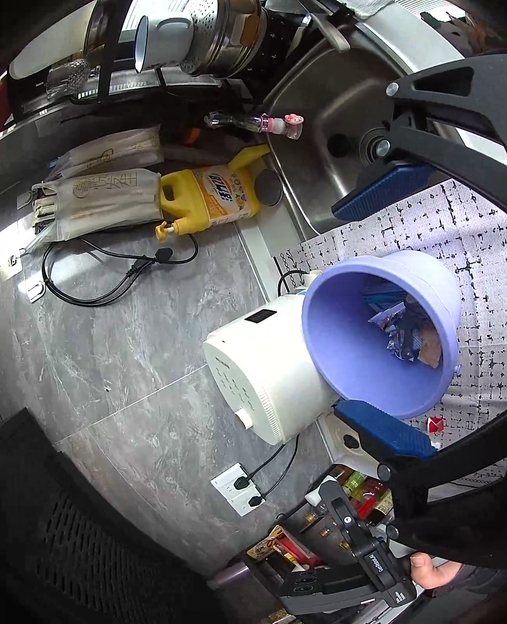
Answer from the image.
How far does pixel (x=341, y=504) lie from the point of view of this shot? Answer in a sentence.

From where the picture was taken, pixel (x=341, y=504) is about 5.2 inches away.

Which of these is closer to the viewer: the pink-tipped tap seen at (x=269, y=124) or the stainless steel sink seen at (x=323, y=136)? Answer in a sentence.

Out of the pink-tipped tap seen at (x=269, y=124) and the stainless steel sink seen at (x=323, y=136), closest to the camera is the pink-tipped tap.

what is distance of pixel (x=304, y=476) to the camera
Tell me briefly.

The depth of pixel (x=304, y=476) is 23.7 inches.

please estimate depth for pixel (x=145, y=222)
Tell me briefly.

The scene depth at pixel (x=145, y=222) is 17.2 inches.

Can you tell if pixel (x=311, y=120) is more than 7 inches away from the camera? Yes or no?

Yes.

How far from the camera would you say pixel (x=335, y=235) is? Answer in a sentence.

In this image, the depth of pixel (x=335, y=235) is roughly 15.9 inches.

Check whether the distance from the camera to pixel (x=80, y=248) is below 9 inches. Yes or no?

No.

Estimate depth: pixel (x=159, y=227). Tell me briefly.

The z-distance from the camera to pixel (x=159, y=227) is 15.6 inches.

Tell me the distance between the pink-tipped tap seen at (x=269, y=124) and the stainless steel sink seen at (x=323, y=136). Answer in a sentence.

Taking depth into account, the pink-tipped tap seen at (x=269, y=124) and the stainless steel sink seen at (x=323, y=136) are 8.7 inches apart.

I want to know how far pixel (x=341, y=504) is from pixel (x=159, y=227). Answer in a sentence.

A string stretched from pixel (x=341, y=504) to pixel (x=159, y=227) would measure 18.8 inches.

